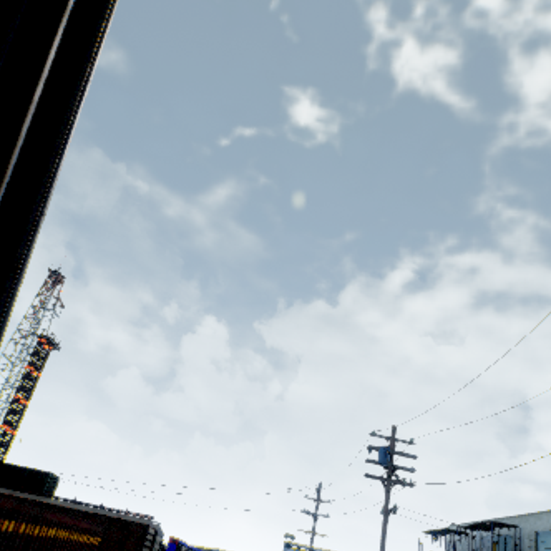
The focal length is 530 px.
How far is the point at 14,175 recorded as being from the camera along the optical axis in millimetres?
3824

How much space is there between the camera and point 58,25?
409 cm

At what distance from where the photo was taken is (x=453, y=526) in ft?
160

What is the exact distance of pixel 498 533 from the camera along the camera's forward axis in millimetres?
39121

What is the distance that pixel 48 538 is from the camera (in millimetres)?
11167

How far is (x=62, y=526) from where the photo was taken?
11866 mm

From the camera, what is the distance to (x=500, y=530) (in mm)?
40403
